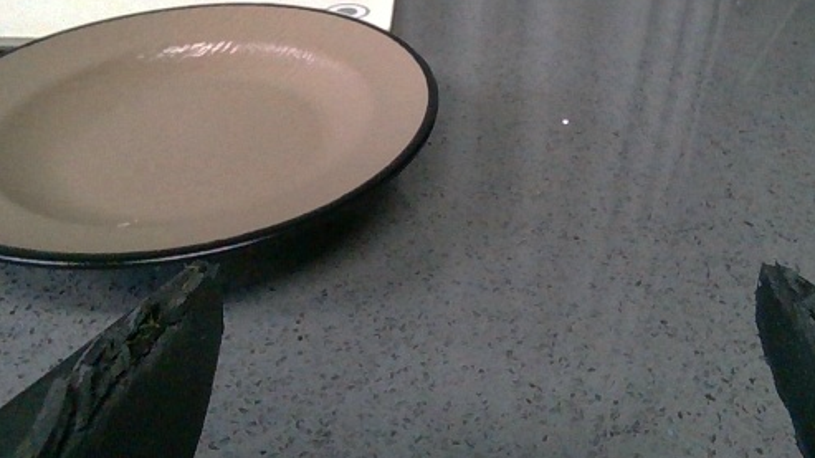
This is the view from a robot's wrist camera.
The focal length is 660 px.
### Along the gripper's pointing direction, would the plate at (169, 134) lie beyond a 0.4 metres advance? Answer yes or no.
no

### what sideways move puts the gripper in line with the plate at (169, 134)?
left 0.135 metres

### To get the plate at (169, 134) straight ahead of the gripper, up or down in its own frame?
down

